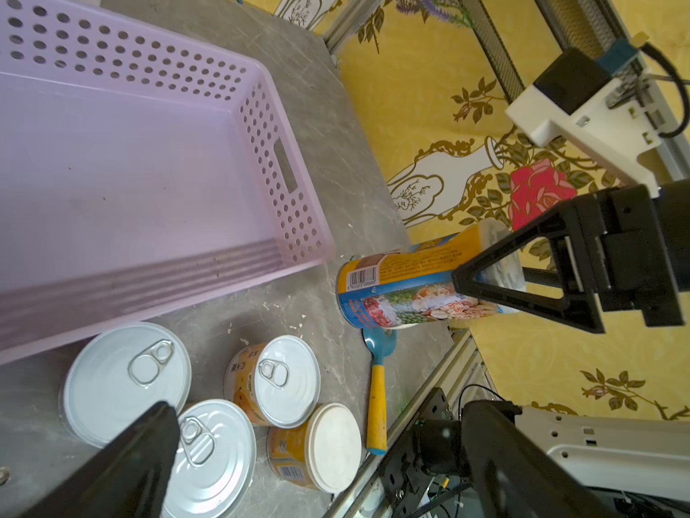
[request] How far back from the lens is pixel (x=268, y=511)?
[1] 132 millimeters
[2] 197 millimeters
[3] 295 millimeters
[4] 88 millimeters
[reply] [3] 295 millimeters
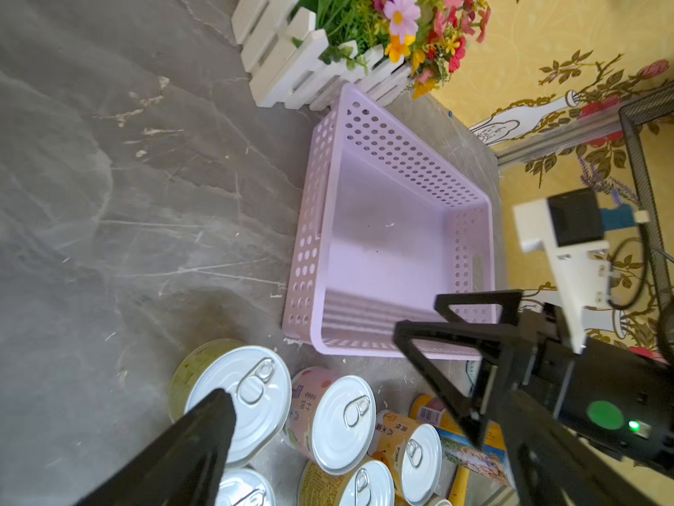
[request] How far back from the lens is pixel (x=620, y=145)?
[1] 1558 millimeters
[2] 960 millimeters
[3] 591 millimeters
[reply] [3] 591 millimeters
